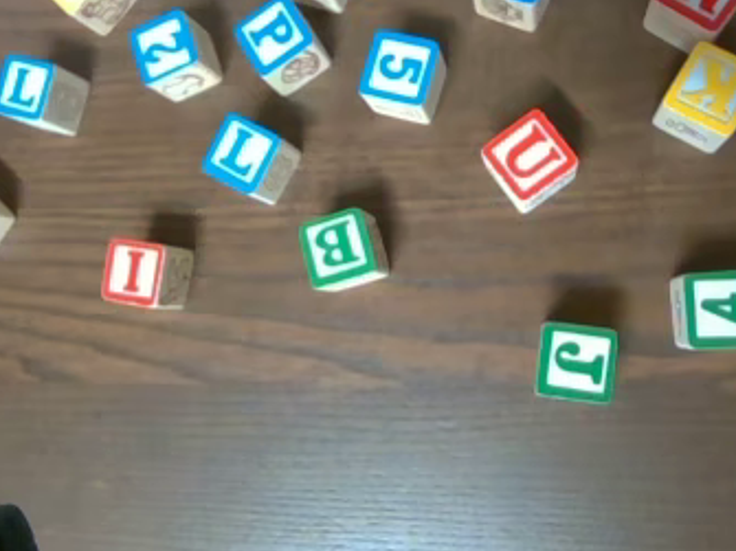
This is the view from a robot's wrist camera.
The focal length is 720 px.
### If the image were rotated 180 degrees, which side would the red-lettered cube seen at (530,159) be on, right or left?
left

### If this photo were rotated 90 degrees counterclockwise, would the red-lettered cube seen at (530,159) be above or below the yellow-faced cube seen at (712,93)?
below

